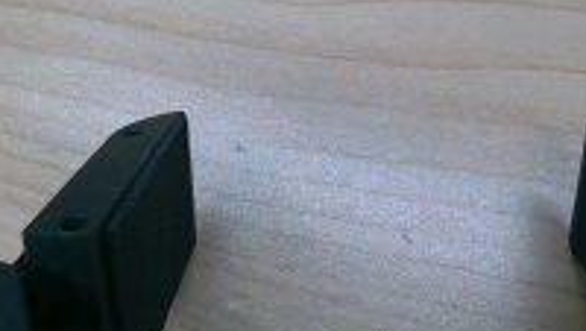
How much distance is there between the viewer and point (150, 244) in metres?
0.078

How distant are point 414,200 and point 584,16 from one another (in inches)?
2.27

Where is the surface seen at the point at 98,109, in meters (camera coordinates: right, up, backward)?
(-0.036, 0.011, -0.122)

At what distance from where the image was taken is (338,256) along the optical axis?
0.358ft

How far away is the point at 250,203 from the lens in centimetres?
11.4

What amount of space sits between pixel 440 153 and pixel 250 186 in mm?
35

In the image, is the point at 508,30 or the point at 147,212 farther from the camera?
the point at 508,30

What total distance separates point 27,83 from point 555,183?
10.1 centimetres

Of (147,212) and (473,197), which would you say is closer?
(147,212)

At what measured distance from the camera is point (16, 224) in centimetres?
11.2

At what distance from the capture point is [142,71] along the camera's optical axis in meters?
0.125

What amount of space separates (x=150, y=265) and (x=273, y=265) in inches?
1.33

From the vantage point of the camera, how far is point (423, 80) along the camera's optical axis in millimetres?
123

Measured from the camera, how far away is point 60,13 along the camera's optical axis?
0.132 m

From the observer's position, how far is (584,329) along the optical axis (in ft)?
0.336

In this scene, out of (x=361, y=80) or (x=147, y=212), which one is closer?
(x=147, y=212)

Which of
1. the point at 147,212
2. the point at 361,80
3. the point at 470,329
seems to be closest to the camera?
the point at 147,212

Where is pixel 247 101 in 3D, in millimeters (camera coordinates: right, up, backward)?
(-8, 12, -122)

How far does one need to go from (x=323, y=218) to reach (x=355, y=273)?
0.011 m

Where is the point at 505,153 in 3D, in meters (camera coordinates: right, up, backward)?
(0.040, 0.002, -0.116)

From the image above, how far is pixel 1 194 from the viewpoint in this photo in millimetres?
115

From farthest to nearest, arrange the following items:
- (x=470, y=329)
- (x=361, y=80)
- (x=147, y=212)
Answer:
(x=361, y=80) → (x=470, y=329) → (x=147, y=212)
